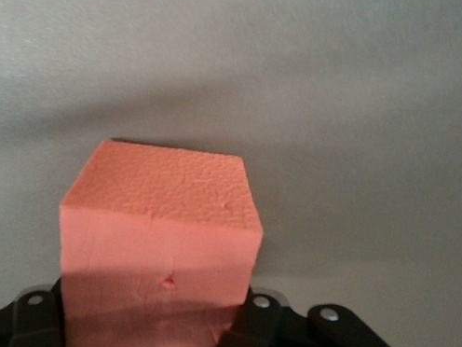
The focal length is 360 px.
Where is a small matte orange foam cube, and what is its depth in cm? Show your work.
Position in the image: (162, 231)
Edges: (61, 252), (256, 252)
Apparent span = 256 - 61 = 195 px
Real span: about 5.8 cm
Distance = focal length * real span / apparent span = 360 * 5.8 / 195 = 10.7 cm
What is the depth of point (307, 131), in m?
0.147
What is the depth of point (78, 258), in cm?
10.8
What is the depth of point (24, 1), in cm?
14.1
